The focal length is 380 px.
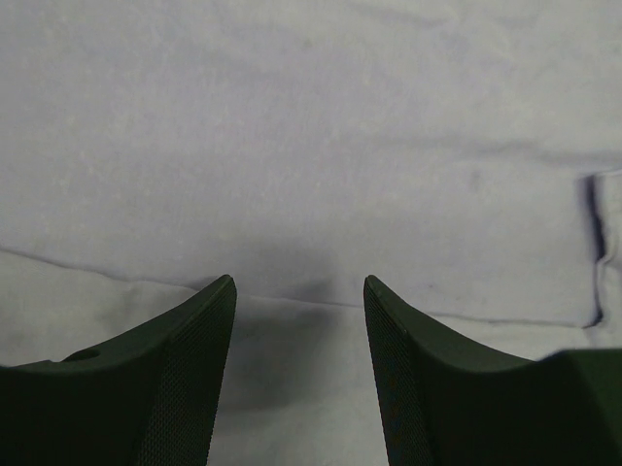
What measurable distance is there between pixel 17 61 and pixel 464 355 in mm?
175

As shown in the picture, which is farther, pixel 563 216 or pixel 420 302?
pixel 563 216

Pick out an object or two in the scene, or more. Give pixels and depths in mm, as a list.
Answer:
- lavender cloth (311, 175): 167 mm

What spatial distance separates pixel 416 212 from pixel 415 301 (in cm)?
4.2

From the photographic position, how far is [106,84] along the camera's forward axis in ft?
0.479

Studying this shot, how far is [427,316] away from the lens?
0.101m

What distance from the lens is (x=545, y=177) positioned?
20.3 cm

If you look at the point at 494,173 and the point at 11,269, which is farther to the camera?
the point at 494,173

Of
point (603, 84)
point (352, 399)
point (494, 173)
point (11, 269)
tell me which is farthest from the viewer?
point (603, 84)

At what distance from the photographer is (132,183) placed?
0.147 meters

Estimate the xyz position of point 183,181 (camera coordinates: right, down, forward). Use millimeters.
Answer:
(-52, -23, 152)

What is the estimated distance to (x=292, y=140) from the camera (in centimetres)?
16.5

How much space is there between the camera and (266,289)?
0.522 feet

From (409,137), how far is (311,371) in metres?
0.117

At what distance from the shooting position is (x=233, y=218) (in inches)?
6.18

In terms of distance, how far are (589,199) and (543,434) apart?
0.724 ft

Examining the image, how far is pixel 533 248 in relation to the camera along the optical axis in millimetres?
198

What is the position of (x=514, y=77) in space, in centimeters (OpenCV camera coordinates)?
(10.7, -8.6, 20.1)
